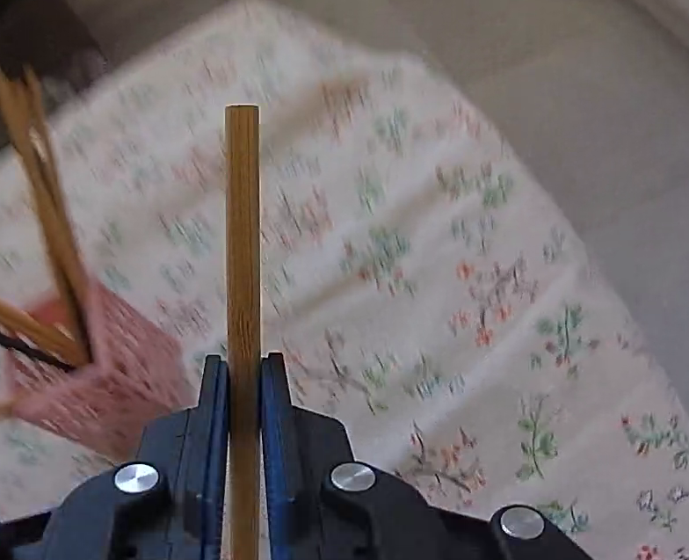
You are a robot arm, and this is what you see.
Q1. The point at column 201, row 505 and the point at column 264, row 110: which of them is farther from the lens?
A1. The point at column 264, row 110 is further.

Q2. I want to know how far the point at column 184, row 330 is from the camera. Answer in inches.
A2. It's 14.6in away.

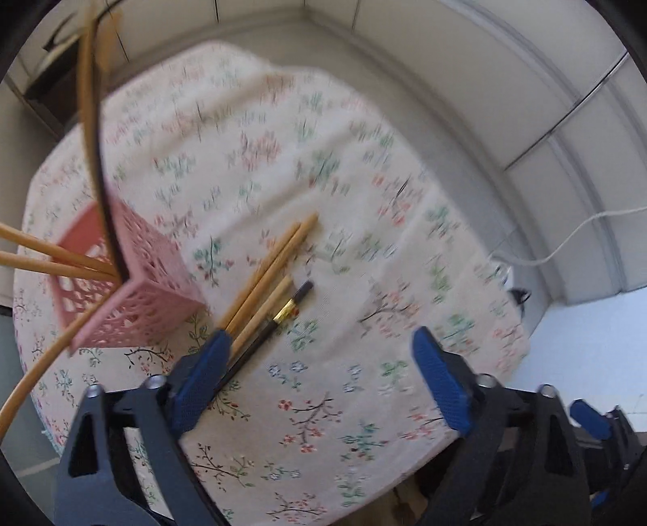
Q3. The point at column 361, row 415 and the point at column 222, row 169: which of them is farther from the lens?
A3. The point at column 222, row 169 is further.

Q4. I want to know how far the point at column 400, row 207 is from the camera. Answer in inches.
A4. It's 9.0in away.

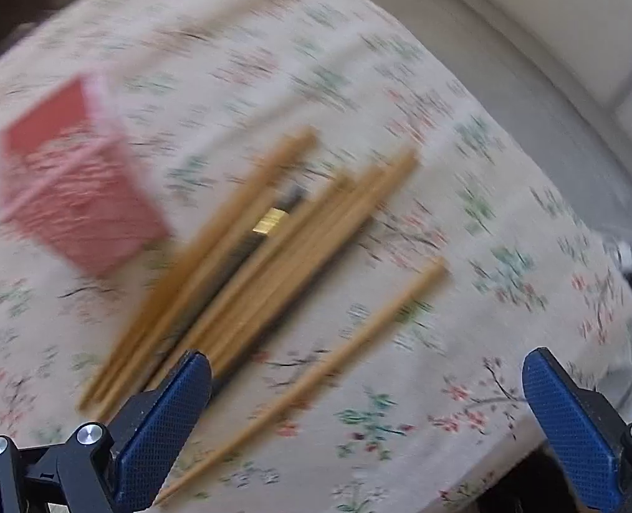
Q5. The point at column 553, row 322 and the point at column 611, row 203: which of them is farther from the lens?
A5. The point at column 611, row 203 is further.

Q6. I want to know how far the point at column 475, row 39 is from the camera. Answer in inches.
A6. It's 27.5in away.

